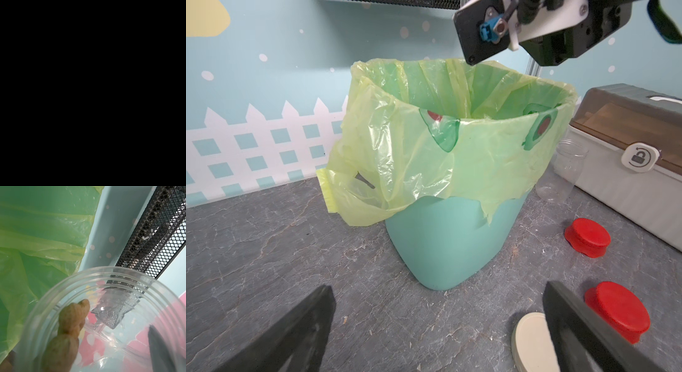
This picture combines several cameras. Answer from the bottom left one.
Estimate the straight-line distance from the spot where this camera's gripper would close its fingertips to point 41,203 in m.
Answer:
0.156

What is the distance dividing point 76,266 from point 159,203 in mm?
165

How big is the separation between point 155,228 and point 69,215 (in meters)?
0.142

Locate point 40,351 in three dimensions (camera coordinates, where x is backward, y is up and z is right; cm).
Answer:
(-7.7, -4.6, -3.5)

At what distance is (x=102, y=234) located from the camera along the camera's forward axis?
1.277ft

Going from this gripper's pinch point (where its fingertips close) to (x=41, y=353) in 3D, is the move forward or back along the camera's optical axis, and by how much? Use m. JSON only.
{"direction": "back", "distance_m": 0.019}

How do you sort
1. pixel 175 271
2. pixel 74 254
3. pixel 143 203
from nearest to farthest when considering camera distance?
pixel 74 254
pixel 143 203
pixel 175 271

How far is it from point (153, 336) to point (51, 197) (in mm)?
174

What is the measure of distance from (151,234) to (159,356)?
0.170 meters

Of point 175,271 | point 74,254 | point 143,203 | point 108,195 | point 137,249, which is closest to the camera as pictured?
point 74,254

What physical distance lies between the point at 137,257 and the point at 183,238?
3.14 inches

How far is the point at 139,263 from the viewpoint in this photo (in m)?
0.203

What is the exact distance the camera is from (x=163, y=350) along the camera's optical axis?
0.215 ft

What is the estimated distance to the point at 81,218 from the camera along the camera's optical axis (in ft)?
0.474

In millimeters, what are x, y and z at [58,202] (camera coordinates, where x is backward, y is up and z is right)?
(-133, 88, -41)

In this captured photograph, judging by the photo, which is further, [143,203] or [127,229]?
[127,229]

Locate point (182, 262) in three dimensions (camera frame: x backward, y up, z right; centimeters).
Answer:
(-33.1, 5.7, 31.8)

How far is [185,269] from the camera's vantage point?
338mm

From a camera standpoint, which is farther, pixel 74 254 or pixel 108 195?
pixel 108 195

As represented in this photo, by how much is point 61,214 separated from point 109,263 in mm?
319

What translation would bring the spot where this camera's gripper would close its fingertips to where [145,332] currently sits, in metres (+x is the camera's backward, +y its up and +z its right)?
(-0.022, -0.011, 0.050)

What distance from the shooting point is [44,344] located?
0.264 feet

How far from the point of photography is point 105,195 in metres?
0.324

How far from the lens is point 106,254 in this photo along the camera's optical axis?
0.422 meters

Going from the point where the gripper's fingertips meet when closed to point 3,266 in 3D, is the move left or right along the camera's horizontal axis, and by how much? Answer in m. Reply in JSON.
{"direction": "left", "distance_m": 0.117}

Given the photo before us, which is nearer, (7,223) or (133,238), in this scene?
(7,223)

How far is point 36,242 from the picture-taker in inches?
5.76
